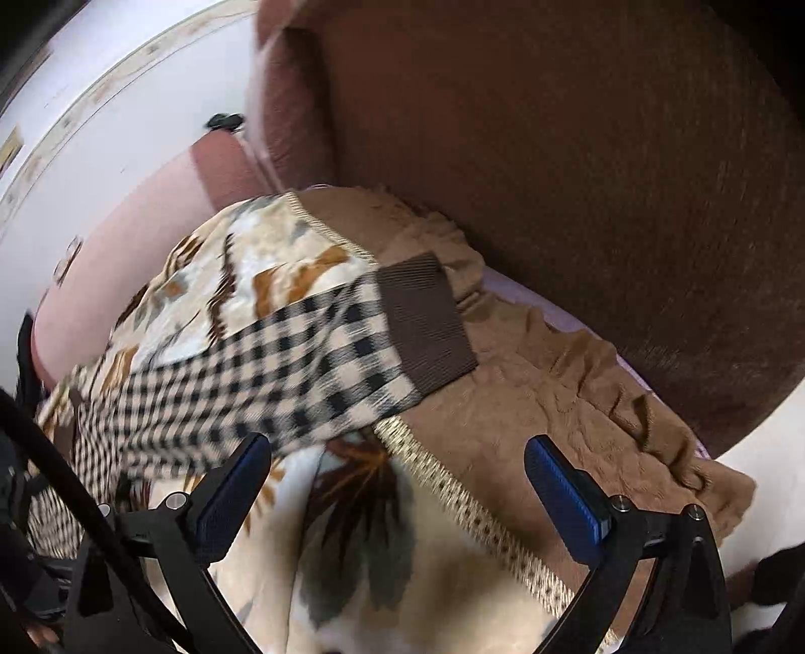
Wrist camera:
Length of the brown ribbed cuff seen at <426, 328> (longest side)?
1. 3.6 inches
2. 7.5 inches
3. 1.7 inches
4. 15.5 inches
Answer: 1
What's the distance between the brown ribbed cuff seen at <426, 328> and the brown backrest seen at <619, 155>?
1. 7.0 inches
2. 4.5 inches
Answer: 1
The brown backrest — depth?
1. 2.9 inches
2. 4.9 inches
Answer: 2
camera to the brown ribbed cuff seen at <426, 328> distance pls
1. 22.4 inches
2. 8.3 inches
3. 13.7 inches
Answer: 2
